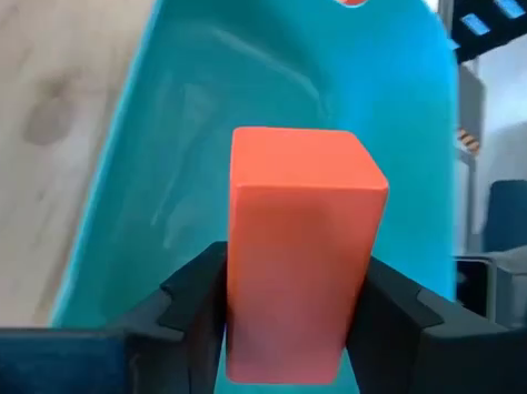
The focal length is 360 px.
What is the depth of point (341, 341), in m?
0.09
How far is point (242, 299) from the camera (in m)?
0.08
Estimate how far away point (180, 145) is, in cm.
18.7
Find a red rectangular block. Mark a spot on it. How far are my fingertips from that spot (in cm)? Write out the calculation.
Where the fingertips would meet: pixel (283, 260), depth: about 11.0 cm
Red rectangular block: pixel (302, 252), depth: about 7.5 cm
Forward = object depth - fingertip depth = 7.5 - 11.0 = -3.5 cm
Right of the fingertips: about 0.1 cm
Down from the fingertips: about -0.8 cm
Straight-line distance = sqrt(forward^2 + right^2 + down^2) = sqrt((-3.5)^2 + 0.1^2 + (-0.8)^2) = 3.6 cm
